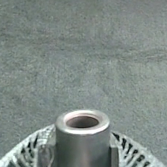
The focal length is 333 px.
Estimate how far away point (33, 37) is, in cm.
26.0
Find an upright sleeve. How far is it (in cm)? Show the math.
Pixel: (81, 166)
Endpoints: (57, 166), (110, 164)
Apparent size = √((110 - 57)² + (166 - 164)²) = 53 px
Actual size ≈ 1.9 cm
Distance = focal length · actual size / apparent size = 333 · 1.9 / 53 = 11.9 cm
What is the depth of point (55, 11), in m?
0.279
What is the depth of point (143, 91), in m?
0.269
